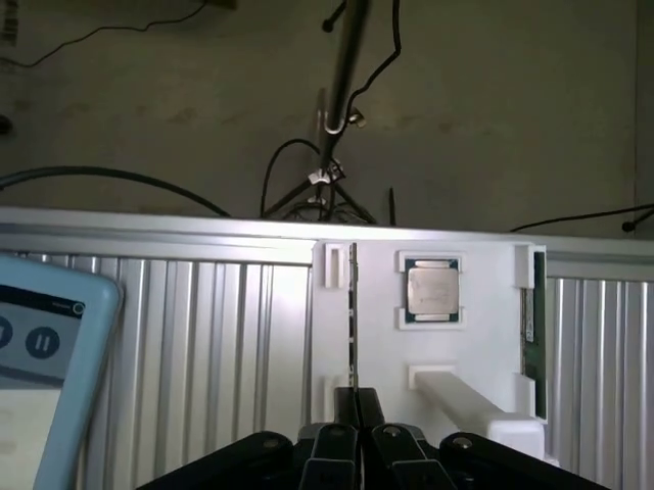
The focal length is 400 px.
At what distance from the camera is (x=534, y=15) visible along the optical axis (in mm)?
1313

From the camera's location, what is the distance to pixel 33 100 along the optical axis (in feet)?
3.831

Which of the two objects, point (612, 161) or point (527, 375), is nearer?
point (527, 375)

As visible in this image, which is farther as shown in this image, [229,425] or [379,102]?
[379,102]

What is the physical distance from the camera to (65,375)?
0.296m

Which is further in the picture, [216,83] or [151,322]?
[216,83]

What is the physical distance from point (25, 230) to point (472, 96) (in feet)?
4.178

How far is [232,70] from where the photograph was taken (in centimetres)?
122.2

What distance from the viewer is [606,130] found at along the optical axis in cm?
129.3

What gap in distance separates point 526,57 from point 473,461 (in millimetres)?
1514

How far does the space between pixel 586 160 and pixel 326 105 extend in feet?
2.786

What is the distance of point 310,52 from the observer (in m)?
1.243

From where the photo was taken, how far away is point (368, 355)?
335mm

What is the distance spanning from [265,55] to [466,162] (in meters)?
0.705

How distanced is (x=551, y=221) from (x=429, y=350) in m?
1.112

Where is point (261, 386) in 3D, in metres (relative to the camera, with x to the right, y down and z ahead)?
(-0.055, 0.115, 0.337)

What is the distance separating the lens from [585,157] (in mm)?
1279

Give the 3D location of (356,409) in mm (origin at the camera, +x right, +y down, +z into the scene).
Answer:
(10, 52, 129)

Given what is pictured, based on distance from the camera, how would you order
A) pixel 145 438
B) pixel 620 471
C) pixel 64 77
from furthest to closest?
pixel 64 77 > pixel 620 471 > pixel 145 438

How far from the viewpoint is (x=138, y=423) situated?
328 mm

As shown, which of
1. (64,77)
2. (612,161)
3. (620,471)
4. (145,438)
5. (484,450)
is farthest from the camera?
(612,161)

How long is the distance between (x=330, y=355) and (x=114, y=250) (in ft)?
0.656

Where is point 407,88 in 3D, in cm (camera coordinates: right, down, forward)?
(25.4, -50.8, 125.9)
